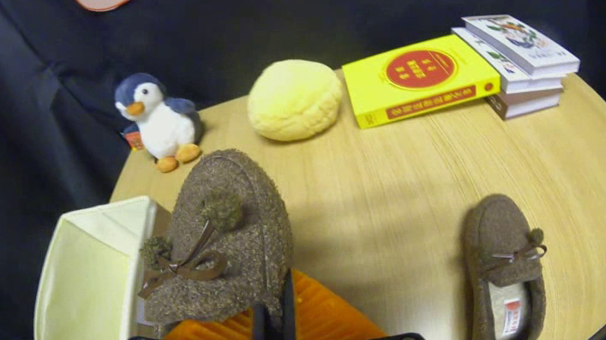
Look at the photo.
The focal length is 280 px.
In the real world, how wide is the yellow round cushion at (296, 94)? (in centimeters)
15.4 centimeters wide.
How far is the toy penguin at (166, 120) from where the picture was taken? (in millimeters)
522 millimeters, roughly.
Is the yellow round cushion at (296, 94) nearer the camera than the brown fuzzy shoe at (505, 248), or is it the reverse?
Looks like the brown fuzzy shoe.
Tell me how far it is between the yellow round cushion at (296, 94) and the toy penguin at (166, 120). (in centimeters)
roughly 26.5 centimeters
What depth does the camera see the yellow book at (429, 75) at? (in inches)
Around 16.4 inches.
